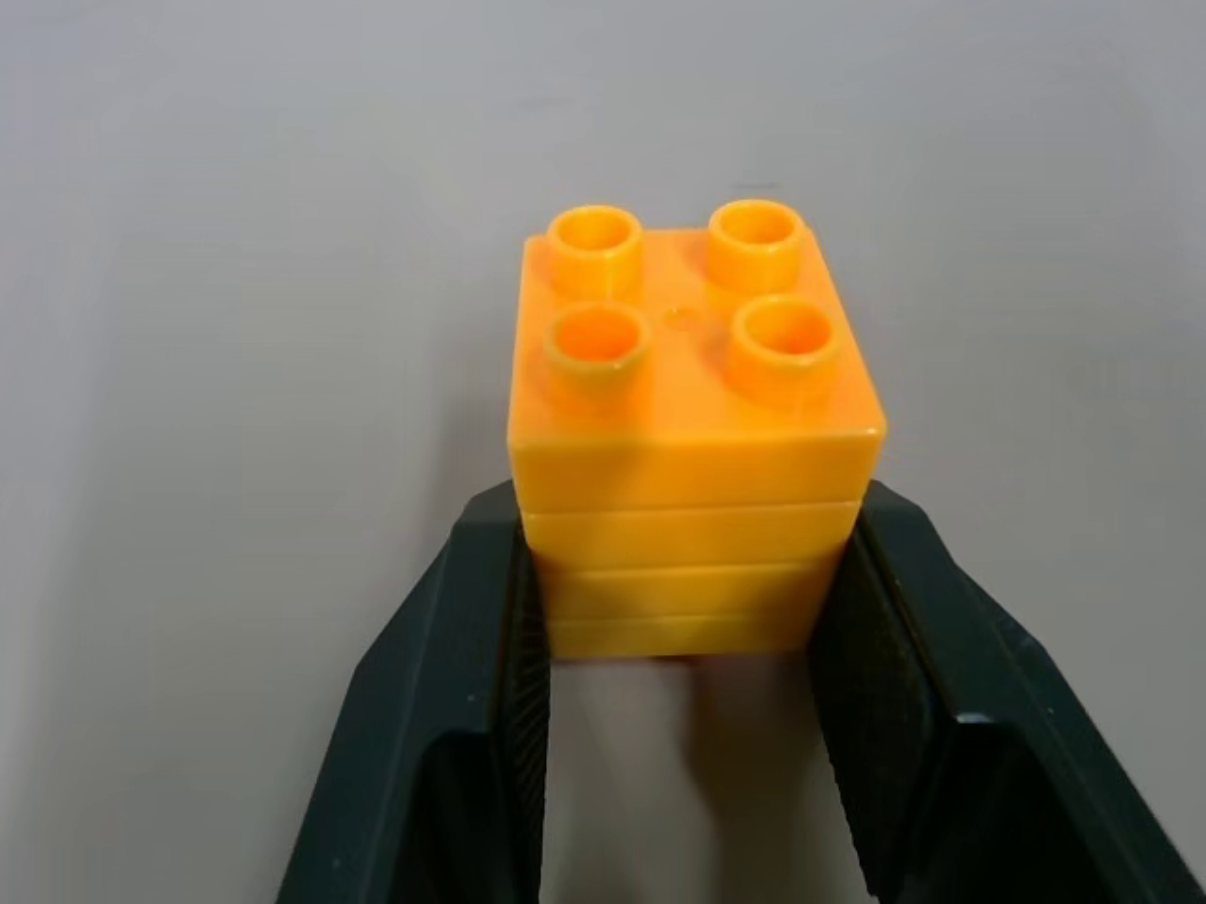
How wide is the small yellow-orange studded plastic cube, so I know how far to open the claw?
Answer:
around 33 mm
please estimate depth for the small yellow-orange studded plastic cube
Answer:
around 65 mm
